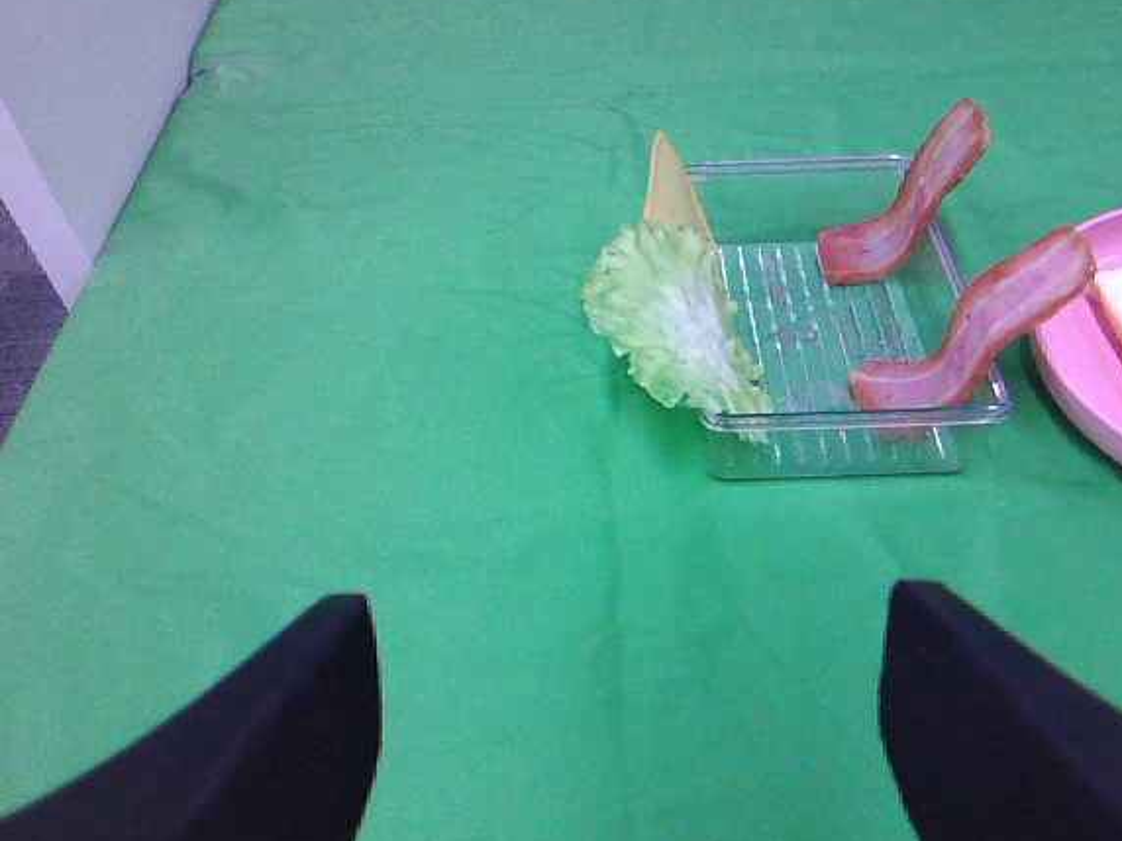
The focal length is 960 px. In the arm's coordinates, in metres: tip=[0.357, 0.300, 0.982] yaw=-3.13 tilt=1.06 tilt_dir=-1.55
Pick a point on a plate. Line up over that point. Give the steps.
Plate: pixel (1087, 373)
Going straight down, the gripper lands: below the image
Offset right in the image ≈ 0.234 m
Offset up in the image ≈ 0.266 m
Image right, in the arm's axes = (cos(yaw), sin(yaw)) = (cos(-3.13), sin(-3.13)) = (-1.000, -0.012)
Image up, in the arm's axes = (-sin(yaw), cos(yaw)) = (0.012, -1.000)
Move = offset right × image right + offset up × image up = 0.234 × (-1.000, -0.012) + 0.266 × (0.012, -1.000) = (-0.231, -0.269) m
Goal = tip + move = (0.357, 0.300) + (-0.231, -0.269) = (0.126, 0.031) m
Distance to move = √((-0.231)² + (-0.269)²) = 0.355 m
Lined up before the move (within 0.02 m)? 0.355 ≥ 0.02, so no
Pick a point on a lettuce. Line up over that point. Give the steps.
Lettuce: pixel (656, 295)
Going straight down, the gripper lands: below the image
Offset right in the image ≈ 0.018 m
Offset up in the image ≈ 0.267 m
Image right, in the arm's axes = (cos(yaw), sin(yaw)) = (cos(-3.13), sin(-3.13)) = (-1.000, -0.012)
Image up, in the arm's axes = (-sin(yaw), cos(yaw)) = (0.012, -1.000)
Move = offset right × image right + offset up × image up = 0.018 × (-1.000, -0.012) + 0.267 × (0.012, -1.000) = (-0.015, -0.267) m
Goal = tip + move = (0.357, 0.300) + (-0.015, -0.267) = (0.342, 0.033) m
Distance to move = √((-0.015)² + (-0.267)²) = 0.267 m
Lined up before the move (within 0.02 m)? 0.267 ≥ 0.02, so no
